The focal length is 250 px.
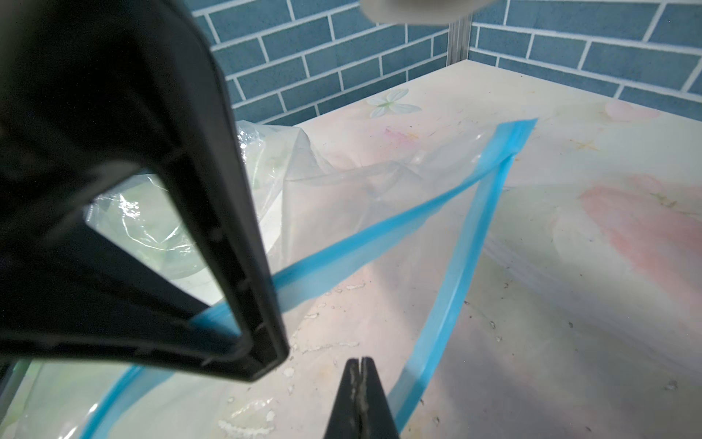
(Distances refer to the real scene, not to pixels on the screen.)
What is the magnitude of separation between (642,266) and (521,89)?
0.321 m

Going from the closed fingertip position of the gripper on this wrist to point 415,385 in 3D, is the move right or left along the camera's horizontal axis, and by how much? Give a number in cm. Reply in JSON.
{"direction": "right", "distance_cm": 3.8}

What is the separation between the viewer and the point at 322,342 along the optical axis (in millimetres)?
189

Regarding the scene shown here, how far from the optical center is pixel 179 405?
178 mm

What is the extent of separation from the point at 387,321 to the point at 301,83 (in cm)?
45.4

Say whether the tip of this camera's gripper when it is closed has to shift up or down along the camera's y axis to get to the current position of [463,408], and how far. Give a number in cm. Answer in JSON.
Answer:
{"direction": "down", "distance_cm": 4.9}

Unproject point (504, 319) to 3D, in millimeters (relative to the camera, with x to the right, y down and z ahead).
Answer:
(105, 60, 176)

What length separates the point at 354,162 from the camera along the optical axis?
1.128 ft

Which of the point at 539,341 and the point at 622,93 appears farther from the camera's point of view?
the point at 622,93

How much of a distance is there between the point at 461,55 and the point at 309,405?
0.671 meters

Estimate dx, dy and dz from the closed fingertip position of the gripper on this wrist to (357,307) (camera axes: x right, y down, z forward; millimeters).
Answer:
(1, 9, 108)

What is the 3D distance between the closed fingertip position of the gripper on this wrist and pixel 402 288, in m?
0.119

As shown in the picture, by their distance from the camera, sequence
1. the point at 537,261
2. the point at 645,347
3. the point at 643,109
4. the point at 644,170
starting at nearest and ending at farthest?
the point at 645,347, the point at 537,261, the point at 644,170, the point at 643,109

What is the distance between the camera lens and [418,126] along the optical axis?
0.379 m

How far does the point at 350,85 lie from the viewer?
1.692 ft

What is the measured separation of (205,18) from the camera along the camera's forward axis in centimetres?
37.3

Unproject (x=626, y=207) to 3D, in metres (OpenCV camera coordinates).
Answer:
(0.240, -0.019, 0.220)

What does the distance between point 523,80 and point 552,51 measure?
6.0 centimetres

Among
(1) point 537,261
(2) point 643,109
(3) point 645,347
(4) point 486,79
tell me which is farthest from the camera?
(4) point 486,79

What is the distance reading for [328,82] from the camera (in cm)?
49.5

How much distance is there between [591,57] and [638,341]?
407mm

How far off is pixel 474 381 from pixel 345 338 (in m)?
0.089

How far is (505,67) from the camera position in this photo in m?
0.490

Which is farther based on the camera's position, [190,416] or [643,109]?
[643,109]

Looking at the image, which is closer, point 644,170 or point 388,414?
point 388,414

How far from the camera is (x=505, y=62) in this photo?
19.20 inches

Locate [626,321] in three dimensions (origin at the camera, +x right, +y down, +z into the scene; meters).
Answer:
(0.178, 0.056, 0.162)
